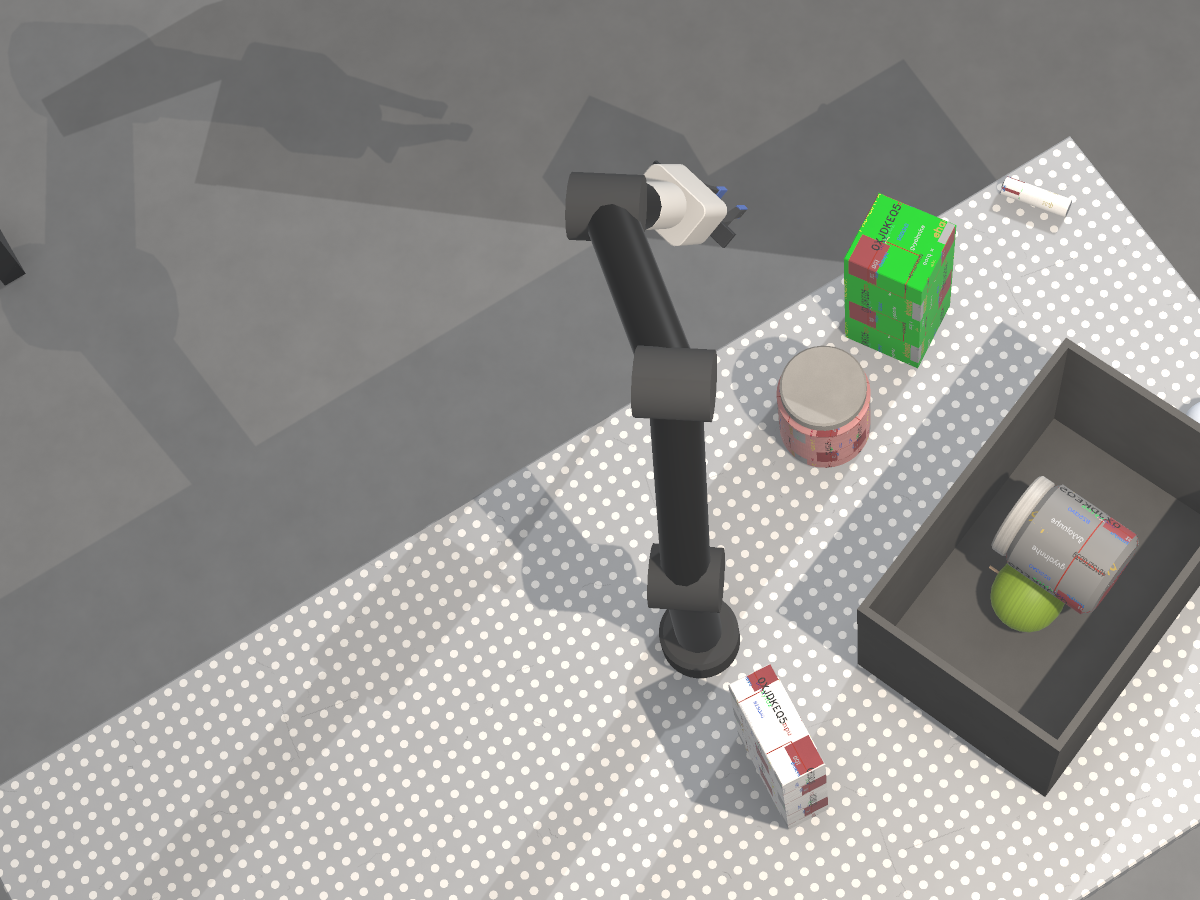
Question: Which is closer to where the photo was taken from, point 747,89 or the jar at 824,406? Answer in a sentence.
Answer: Out of point 747,89 and the jar at 824,406, closest to the camera is the jar at 824,406.

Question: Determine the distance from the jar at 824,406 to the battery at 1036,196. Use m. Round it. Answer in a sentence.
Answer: The battery at 1036,196 lies at a distance from the jar at 824,406 of about 0.3 meters.

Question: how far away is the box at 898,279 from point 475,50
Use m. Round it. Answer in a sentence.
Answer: The direct distance between point 475,50 and the box at 898,279 works out to 1.3 meters.

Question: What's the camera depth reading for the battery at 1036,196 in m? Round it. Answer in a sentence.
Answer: The battery at 1036,196 is at a depth of 2.3 meters.

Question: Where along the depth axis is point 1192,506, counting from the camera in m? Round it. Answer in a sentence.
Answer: The camera sees point 1192,506 at a depth of 2.2 meters.

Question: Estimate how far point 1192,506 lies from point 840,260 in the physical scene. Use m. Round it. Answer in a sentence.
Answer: Point 1192,506 lies at a distance from point 840,260 of about 1.0 meters.

